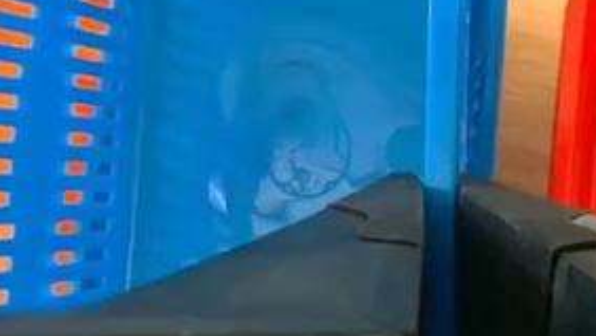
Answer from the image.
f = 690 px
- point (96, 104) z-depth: 184 millimetres
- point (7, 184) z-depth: 167 millimetres
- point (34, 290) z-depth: 173 millimetres
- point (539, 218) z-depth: 73 millimetres
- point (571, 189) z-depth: 161 millimetres
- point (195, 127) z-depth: 188 millimetres
